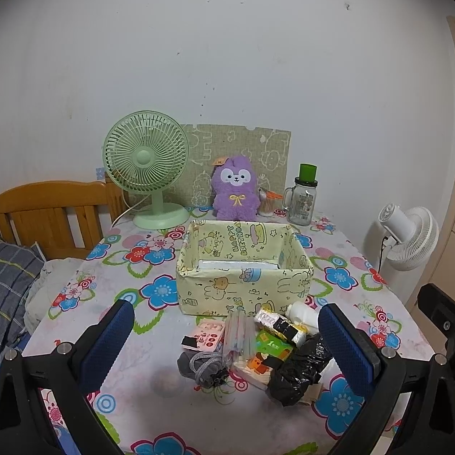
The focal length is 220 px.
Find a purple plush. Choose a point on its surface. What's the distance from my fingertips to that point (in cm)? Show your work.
Where the fingertips would meet: at (224, 296), depth: about 13.1 cm
Purple plush: at (234, 188), depth: about 64.5 cm
Forward = object depth - fingertip depth = 64.5 - 13.1 = 51.4 cm
Right of the fingertips: about 2.9 cm
Down from the fingertips: about -18.4 cm
Distance = sqrt(forward^2 + right^2 + down^2) = sqrt(51.4^2 + 2.9^2 + (-18.4)^2) = 54.7 cm
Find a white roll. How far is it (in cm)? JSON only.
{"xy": [303, 314], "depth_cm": 27.6}
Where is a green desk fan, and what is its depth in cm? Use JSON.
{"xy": [147, 166], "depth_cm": 48.8}
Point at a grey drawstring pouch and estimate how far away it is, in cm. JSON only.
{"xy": [203, 366], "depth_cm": 22.8}
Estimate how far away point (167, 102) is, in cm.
60.9
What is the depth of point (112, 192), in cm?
69.7
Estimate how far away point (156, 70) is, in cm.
54.8
